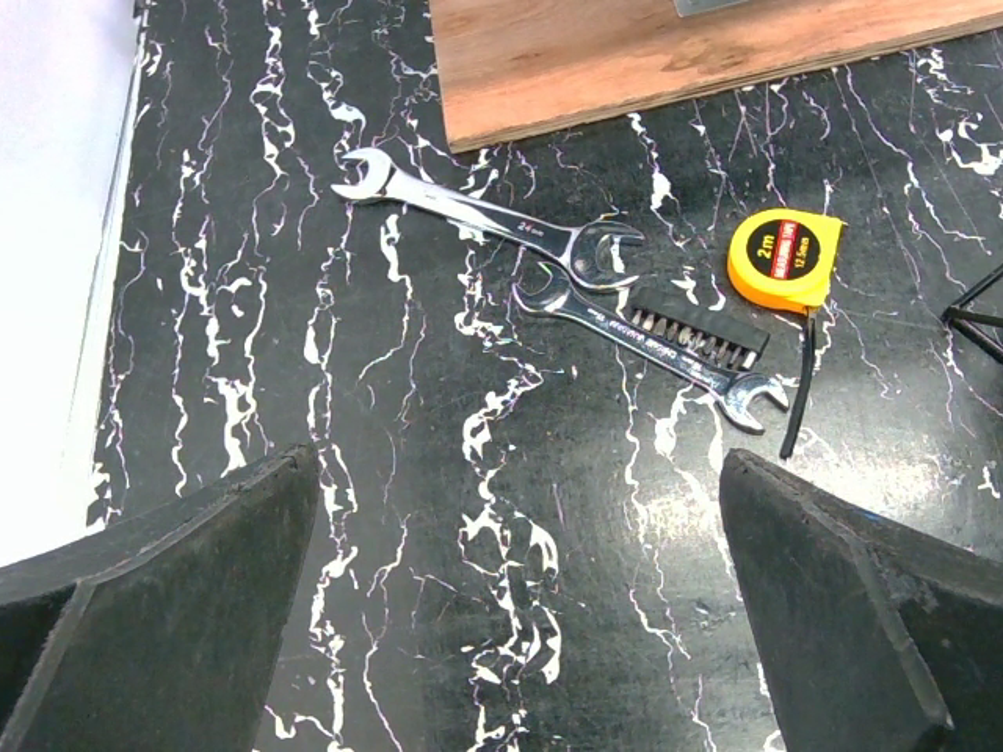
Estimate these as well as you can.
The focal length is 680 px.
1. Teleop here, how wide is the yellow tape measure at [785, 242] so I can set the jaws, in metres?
~0.055 metres
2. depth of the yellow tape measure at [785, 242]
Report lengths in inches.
~14.9 inches
